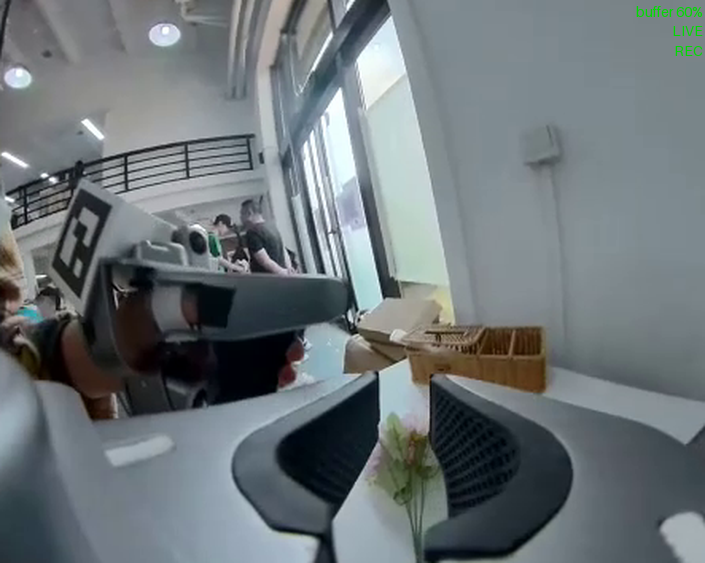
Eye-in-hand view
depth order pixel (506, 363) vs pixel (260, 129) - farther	pixel (260, 129)
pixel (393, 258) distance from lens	6 feet
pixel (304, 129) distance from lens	8 feet
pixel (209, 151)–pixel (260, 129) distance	5 feet
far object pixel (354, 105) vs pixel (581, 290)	pixel (354, 105)
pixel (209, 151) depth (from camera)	14 feet
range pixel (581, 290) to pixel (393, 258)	4 feet
